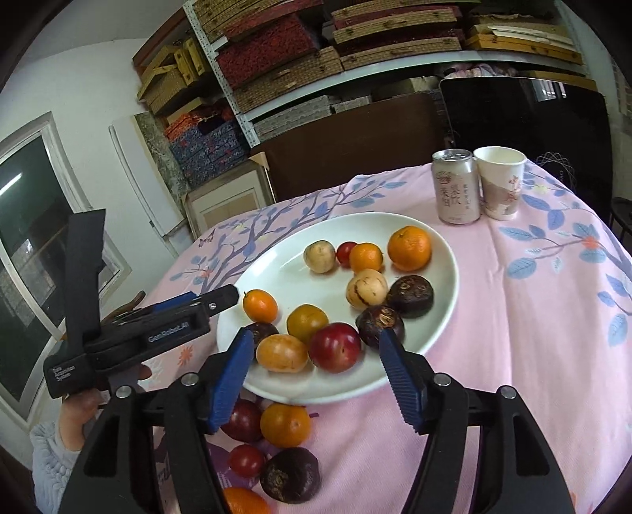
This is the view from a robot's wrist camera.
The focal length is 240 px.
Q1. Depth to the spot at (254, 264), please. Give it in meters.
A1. It's 0.325 meters away.

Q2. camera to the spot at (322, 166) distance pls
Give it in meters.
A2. Close to 1.048 meters.

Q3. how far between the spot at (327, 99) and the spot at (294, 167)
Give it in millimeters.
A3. The distance is about 370 millimeters.

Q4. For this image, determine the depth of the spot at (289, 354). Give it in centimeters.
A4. 18.1 centimeters or so.

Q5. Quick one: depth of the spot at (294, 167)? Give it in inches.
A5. Roughly 42.7 inches from the viewpoint.

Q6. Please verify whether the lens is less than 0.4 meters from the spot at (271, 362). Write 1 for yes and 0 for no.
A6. 1

